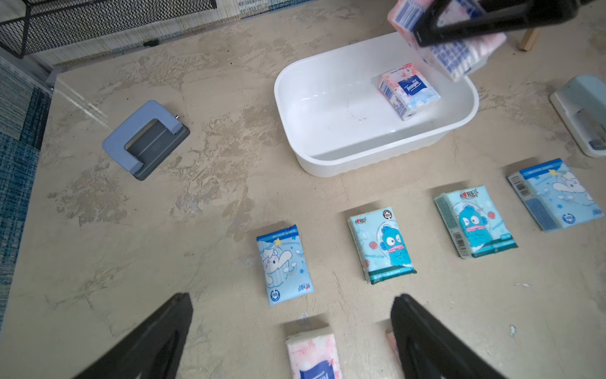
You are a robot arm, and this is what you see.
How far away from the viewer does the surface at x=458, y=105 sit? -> 11.0 in
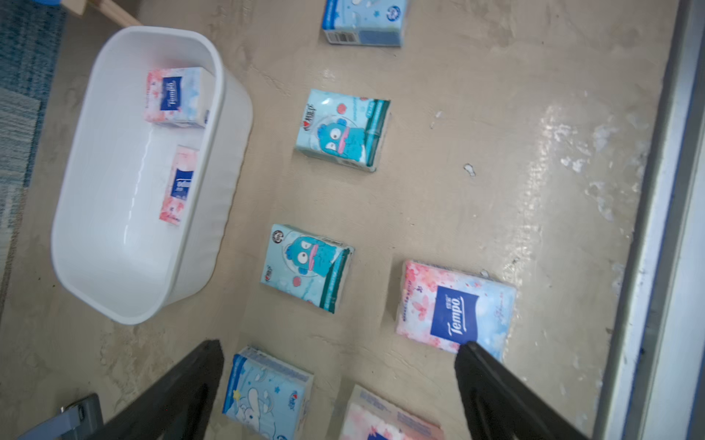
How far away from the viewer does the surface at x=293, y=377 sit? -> 8.3 in
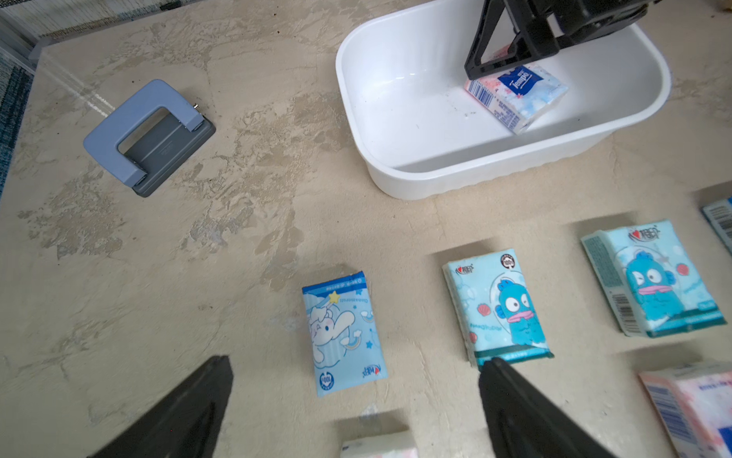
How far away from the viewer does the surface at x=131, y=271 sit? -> 9.8 in
